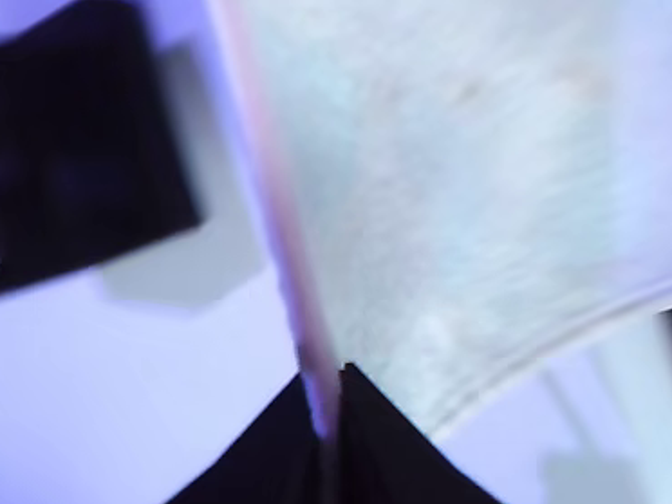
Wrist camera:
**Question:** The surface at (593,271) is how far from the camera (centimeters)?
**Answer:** About 21.2 cm

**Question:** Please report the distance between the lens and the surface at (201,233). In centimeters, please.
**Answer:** About 28.7 cm

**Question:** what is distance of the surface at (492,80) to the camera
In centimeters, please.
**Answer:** About 20.4 cm

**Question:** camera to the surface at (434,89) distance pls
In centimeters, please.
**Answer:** About 20.3 cm

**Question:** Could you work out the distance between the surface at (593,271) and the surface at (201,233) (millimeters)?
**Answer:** About 136 mm

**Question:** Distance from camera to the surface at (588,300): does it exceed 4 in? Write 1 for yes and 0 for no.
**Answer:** 1

